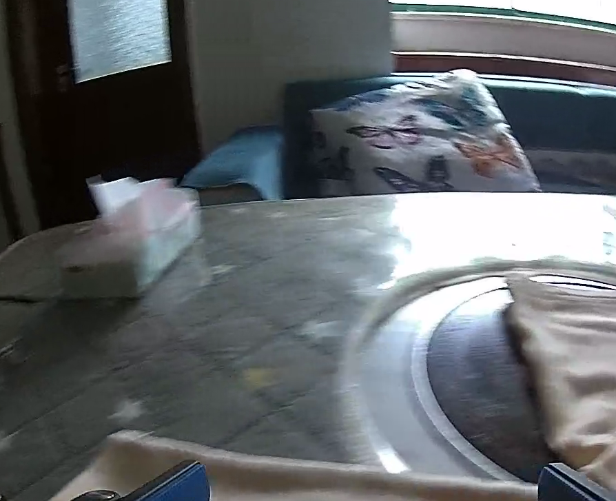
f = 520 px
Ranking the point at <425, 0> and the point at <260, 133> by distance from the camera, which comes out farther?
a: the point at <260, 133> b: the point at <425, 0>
b: the point at <425, 0>
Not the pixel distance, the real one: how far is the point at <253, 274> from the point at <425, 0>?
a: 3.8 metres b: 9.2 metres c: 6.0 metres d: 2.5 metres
d: 2.5 metres
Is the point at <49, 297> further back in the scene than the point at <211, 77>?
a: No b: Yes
a: No
